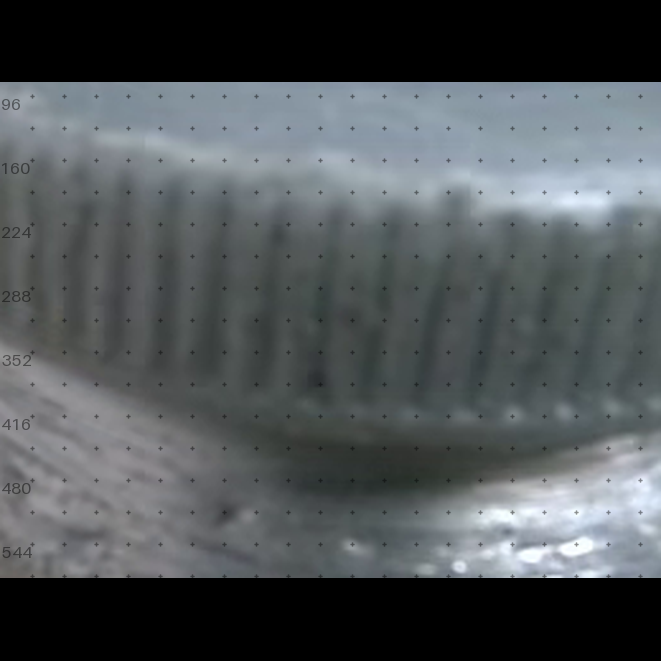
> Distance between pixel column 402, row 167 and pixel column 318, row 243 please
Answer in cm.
0.5
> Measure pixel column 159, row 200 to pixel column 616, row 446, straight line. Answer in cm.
2.9
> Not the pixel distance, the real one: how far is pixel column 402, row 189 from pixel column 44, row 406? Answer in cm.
2.4
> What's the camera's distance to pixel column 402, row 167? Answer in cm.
4.9
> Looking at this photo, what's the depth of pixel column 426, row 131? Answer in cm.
5.3
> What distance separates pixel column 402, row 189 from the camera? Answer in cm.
4.8
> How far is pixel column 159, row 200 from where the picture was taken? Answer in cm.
4.8
